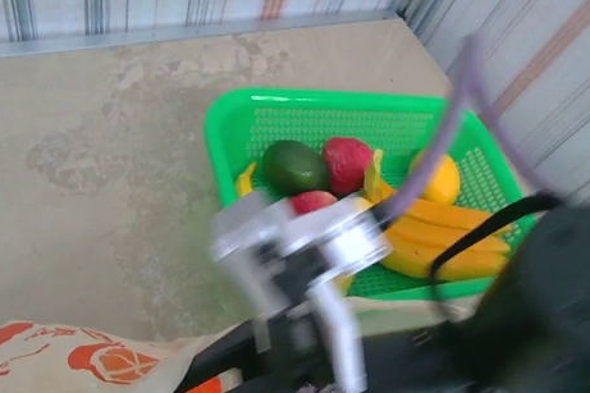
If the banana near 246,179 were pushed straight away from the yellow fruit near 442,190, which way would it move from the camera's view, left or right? left
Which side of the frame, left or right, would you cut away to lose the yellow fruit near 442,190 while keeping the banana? right
